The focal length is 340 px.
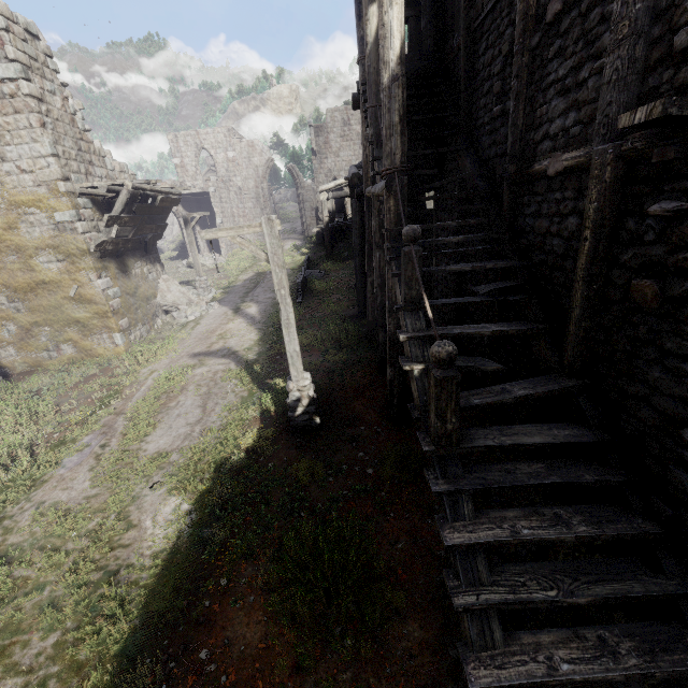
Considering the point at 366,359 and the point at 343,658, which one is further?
the point at 366,359

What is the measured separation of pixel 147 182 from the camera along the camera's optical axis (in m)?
13.2

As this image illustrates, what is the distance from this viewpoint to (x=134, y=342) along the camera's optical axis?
1482 centimetres

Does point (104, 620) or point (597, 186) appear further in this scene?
point (104, 620)

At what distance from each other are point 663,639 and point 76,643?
261 inches

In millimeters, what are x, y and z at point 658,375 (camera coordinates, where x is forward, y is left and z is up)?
(3520, -3217, -324)

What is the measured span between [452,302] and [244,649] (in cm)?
544

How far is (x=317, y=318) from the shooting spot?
15.1 meters

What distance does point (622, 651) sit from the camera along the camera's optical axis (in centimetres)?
316

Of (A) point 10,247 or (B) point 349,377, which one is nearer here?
(B) point 349,377

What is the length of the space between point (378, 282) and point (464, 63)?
5066 mm

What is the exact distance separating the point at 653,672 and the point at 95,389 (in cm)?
1408

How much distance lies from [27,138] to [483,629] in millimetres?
16958

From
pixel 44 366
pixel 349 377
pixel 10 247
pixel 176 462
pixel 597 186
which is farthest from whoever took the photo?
pixel 44 366

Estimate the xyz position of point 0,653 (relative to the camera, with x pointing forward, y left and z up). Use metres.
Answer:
(4.44, 4.43, -3.99)

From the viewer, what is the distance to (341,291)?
61.0ft

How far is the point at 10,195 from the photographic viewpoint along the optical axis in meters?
11.7

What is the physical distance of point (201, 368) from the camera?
11.8 m

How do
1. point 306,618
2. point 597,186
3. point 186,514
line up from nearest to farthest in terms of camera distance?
point 597,186 → point 306,618 → point 186,514

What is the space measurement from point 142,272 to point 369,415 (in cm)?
1376

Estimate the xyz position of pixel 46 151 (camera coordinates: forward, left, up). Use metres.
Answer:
(11.34, 9.80, 6.36)

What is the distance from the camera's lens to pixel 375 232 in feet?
28.5

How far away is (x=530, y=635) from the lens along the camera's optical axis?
3.35m
